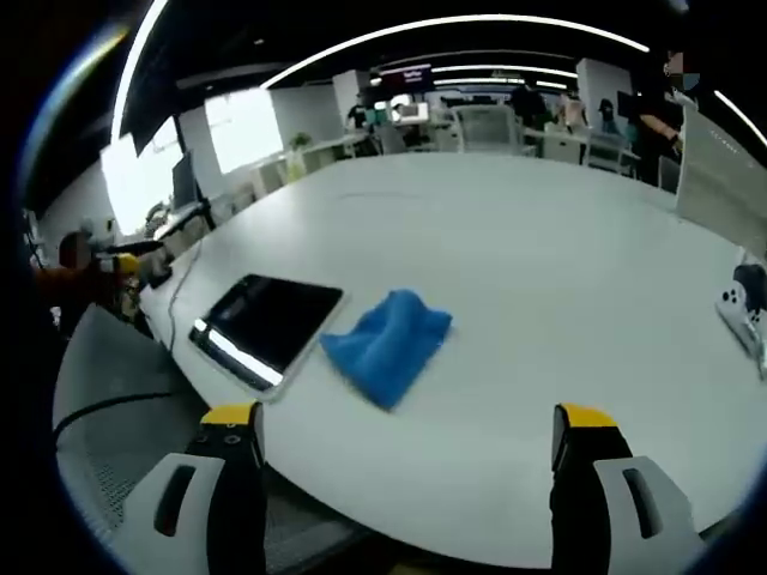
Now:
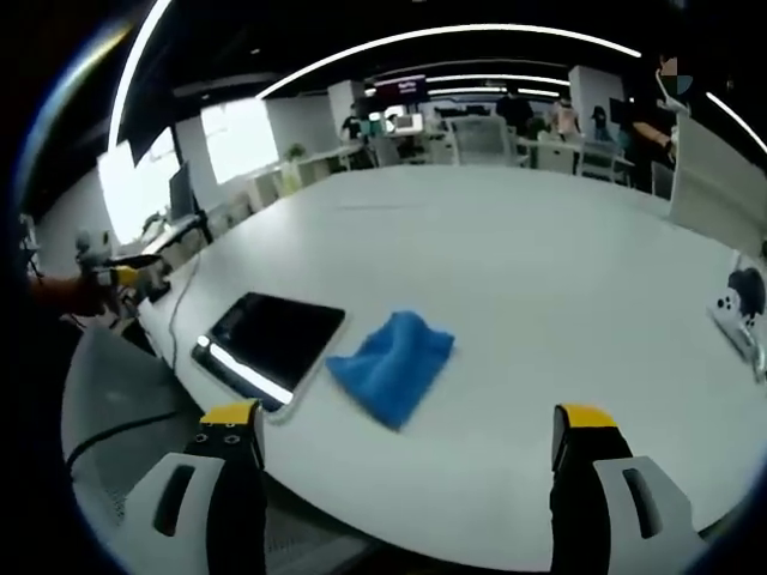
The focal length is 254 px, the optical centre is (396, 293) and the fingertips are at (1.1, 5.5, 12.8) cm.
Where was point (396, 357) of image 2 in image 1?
[391, 336]
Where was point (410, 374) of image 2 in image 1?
[405, 354]
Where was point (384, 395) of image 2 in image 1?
[378, 375]
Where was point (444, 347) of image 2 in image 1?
[440, 327]
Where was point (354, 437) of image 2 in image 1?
[345, 418]
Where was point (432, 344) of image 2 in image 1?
[428, 323]
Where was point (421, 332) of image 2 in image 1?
[418, 311]
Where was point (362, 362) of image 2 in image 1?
[356, 340]
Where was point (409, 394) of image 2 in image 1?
[403, 374]
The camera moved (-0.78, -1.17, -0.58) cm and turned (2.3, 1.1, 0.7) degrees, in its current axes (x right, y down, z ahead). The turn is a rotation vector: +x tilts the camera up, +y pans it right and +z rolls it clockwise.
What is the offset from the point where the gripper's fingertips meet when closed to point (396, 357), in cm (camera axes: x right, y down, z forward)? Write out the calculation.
Same point in image 1: (391, 336)
Lens distortion: too large to triangulate
Depth by eye ≈ 22.0 cm
Right of the camera ≈ 0.0 cm
Down from the camera ≈ 5.8 cm
From the fingertips = (right, down, depth) - fingertips = (0.0, 5.8, 22.0) - (1.1, 5.5, 12.8) = (-1.1, 0.3, 9.2) cm
Is that point where the fingertips would close? no
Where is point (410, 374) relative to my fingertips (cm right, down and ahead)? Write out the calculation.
Same point in image 1: (405, 354)
Lens distortion: too large to triangulate
Depth by eye ≈ 21.5 cm
Right of the camera ≈ 1.2 cm
Down from the camera ≈ 7.2 cm
From the fingertips = (right, down, depth) - fingertips = (1.2, 7.2, 21.5) - (1.1, 5.5, 12.8) = (0.1, 1.7, 8.7) cm
Is that point where the fingertips would close? no
